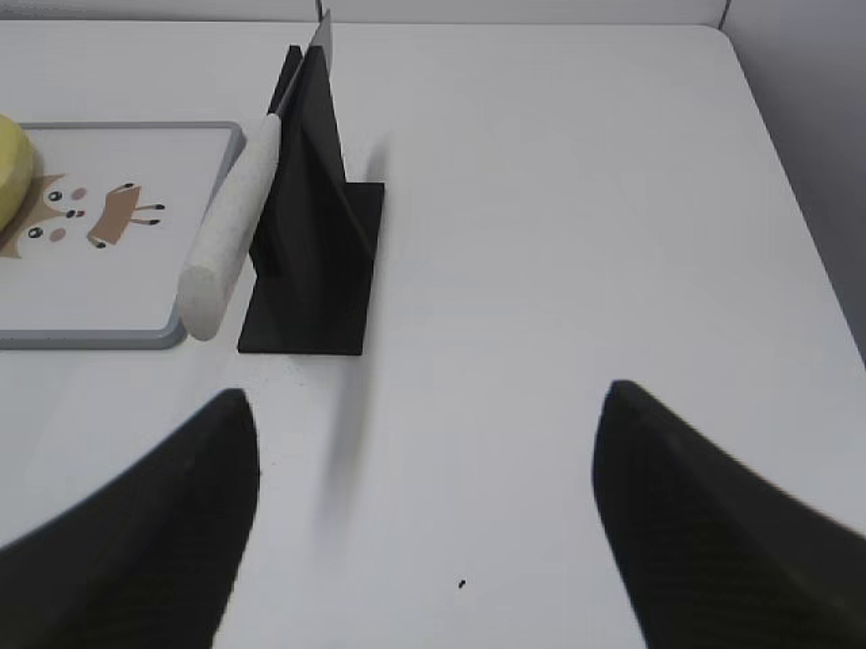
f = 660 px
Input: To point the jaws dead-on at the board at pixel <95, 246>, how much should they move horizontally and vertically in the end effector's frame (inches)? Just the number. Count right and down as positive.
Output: -9.0, 3.5
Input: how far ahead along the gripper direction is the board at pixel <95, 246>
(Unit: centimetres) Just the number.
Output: 35.1
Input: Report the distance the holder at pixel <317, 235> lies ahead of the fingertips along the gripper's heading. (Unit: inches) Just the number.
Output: 11.5
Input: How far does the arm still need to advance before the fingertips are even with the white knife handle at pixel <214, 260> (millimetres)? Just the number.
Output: 152
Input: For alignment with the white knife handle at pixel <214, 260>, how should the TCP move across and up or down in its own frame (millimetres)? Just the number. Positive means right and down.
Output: -83, 23
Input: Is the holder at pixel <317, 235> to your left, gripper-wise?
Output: yes
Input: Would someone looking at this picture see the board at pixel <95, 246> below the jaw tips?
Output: no
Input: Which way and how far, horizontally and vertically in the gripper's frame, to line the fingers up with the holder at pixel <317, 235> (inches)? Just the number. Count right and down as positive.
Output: -2.5, 2.4
